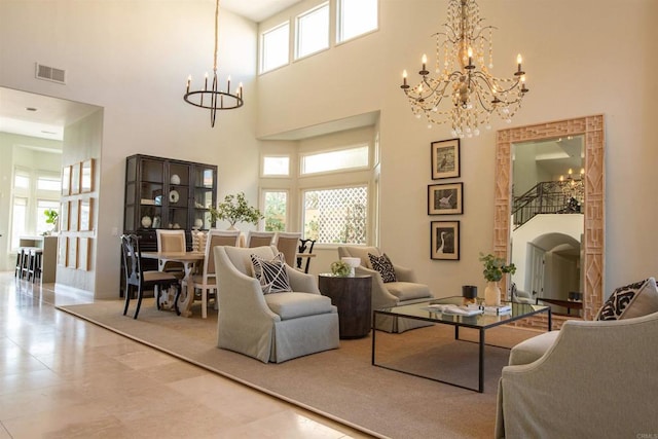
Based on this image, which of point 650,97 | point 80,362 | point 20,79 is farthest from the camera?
point 20,79

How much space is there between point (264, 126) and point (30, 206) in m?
7.41

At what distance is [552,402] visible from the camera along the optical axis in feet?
6.52

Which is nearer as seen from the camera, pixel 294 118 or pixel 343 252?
pixel 343 252

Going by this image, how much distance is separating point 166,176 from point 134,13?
276 cm

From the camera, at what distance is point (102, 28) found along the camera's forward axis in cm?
699

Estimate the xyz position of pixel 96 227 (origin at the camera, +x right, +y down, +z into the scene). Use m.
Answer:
(-3.74, 0.13, 6.99)

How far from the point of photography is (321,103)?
25.6 ft

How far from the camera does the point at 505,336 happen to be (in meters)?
4.68

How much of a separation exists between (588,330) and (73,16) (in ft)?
25.7

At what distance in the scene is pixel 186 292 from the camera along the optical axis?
18.7 ft

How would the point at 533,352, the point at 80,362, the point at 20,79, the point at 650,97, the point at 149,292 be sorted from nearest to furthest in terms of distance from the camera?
the point at 533,352 < the point at 80,362 < the point at 650,97 < the point at 20,79 < the point at 149,292

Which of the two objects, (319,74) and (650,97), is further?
(319,74)

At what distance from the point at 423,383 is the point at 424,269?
10.8 ft

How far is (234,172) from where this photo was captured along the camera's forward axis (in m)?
8.70

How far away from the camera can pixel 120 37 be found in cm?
719

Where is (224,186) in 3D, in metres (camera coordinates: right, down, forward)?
(-2.04, -0.64, 8.53)

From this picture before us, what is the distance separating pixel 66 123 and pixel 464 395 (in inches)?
331

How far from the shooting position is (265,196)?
920 centimetres

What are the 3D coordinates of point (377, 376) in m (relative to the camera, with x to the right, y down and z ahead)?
(0.36, 1.15, 3.20)

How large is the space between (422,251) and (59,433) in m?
4.93

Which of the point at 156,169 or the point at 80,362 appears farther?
the point at 156,169

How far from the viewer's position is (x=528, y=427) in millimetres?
2033
